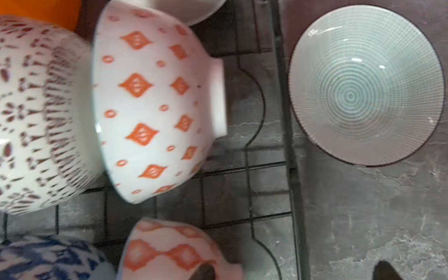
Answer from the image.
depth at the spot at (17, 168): 175 mm.
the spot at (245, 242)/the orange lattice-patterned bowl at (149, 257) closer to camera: The orange lattice-patterned bowl at (149, 257).
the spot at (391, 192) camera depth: 229 mm.
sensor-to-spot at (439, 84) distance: 177 mm.
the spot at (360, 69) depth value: 219 mm.
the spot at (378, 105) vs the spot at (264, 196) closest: The spot at (378, 105).
